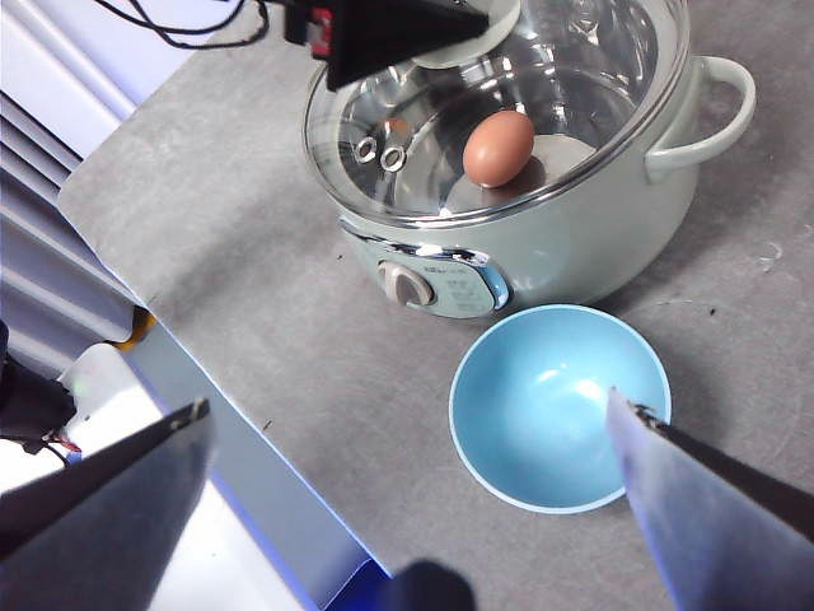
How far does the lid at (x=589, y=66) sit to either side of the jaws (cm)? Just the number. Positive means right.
12.0
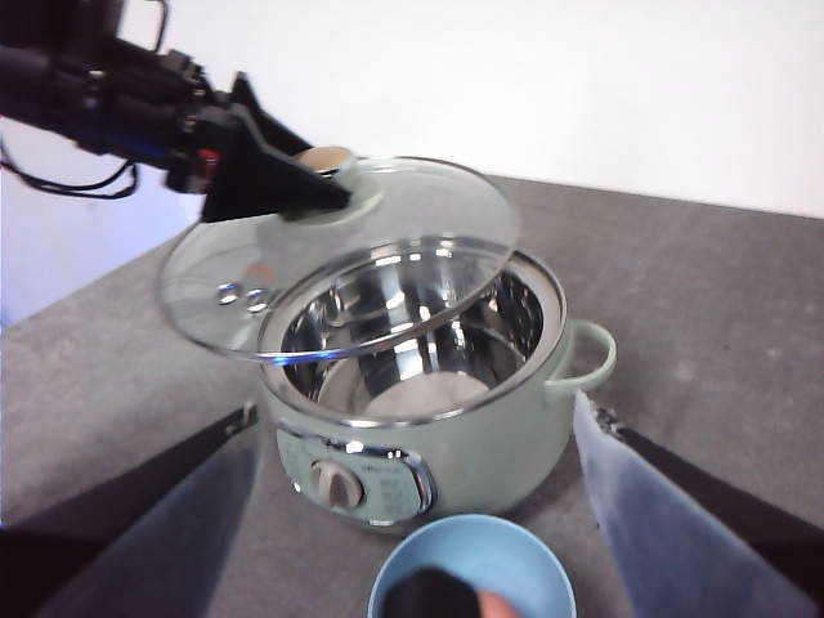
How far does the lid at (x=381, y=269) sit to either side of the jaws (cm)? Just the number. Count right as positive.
-3.2
